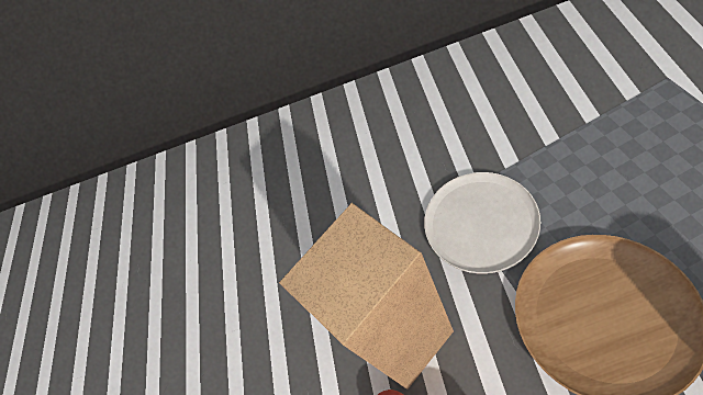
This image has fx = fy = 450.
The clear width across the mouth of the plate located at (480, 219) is 128mm.
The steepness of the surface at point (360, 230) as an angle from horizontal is 0 degrees.
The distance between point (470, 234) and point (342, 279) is 270mm.
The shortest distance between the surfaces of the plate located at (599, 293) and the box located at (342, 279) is 65mm.
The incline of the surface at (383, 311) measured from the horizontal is 90 degrees.
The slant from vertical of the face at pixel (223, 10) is 0 degrees.
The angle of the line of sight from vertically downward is 34 degrees.
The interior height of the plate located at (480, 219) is 8mm.
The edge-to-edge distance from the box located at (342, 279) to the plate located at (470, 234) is 55mm.
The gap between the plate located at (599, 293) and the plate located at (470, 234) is 11mm.
